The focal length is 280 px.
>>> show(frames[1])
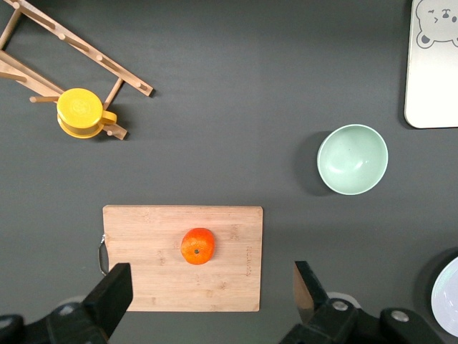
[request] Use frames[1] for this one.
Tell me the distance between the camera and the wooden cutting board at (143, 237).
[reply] 586 millimetres.
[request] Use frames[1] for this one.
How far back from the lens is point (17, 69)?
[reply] 488 millimetres.
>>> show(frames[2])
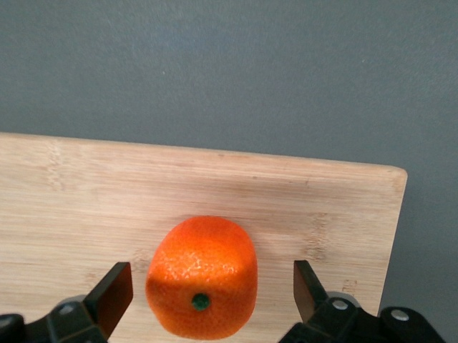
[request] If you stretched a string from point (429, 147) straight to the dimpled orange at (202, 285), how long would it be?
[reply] 186 millimetres.
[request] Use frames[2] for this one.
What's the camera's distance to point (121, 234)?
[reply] 198 millimetres.
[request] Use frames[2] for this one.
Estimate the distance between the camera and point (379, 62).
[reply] 188 millimetres.
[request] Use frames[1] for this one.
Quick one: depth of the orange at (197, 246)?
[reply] 530 millimetres.
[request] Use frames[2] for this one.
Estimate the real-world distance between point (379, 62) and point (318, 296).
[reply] 160 millimetres.
